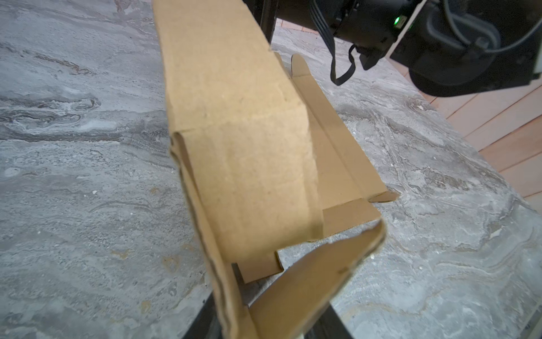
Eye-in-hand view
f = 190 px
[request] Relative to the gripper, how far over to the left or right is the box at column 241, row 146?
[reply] Left 0.7 centimetres.
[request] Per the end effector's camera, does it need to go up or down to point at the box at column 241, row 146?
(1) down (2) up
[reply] 2
